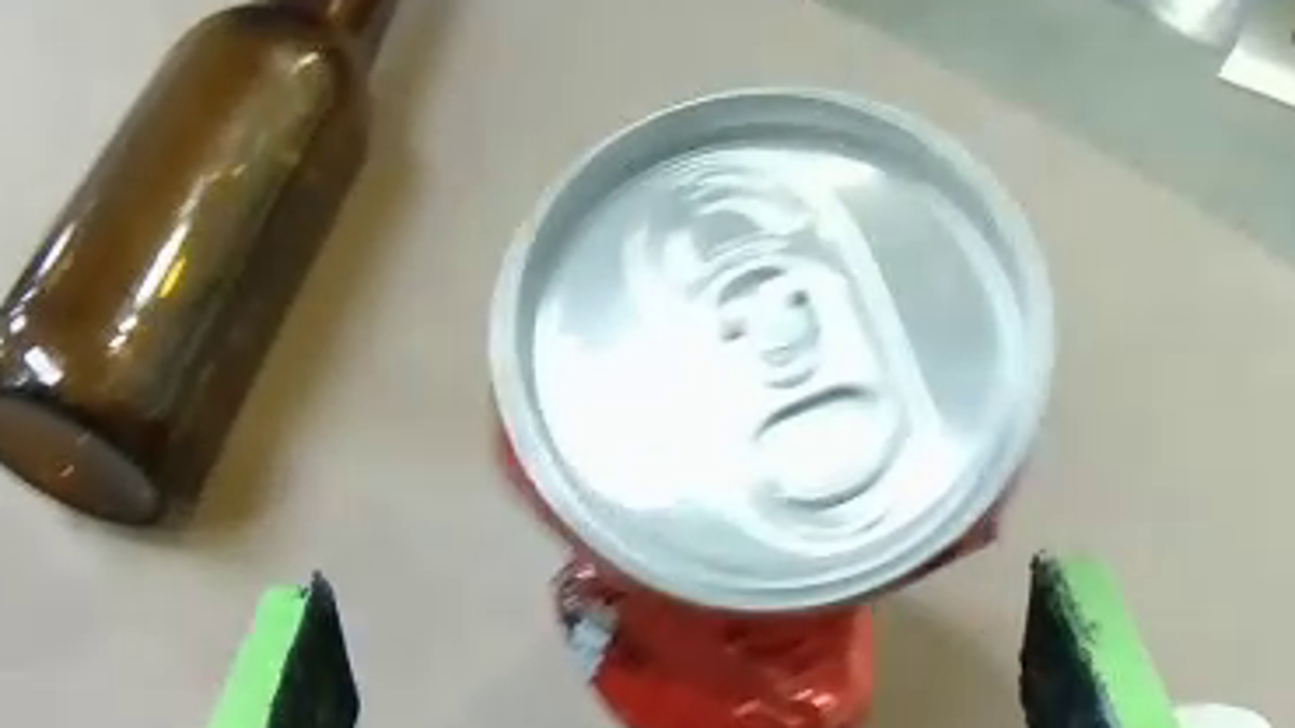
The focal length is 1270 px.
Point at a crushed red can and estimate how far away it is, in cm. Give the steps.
Position in the image: (775, 309)
Opposite edges: (515, 245), (957, 553)
Apparent size = √((957 - 515)² + (553 - 245)²) = 539 px
True size ≈ 5.0 cm
Distance from the camera = focal length · true size / apparent size = 1270 · 5.0 / 539 = 11.8 cm
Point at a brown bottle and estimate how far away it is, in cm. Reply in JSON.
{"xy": [113, 365], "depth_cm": 22.3}
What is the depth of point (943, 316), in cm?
11.7
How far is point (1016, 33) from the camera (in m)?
1.53
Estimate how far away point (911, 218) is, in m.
0.12
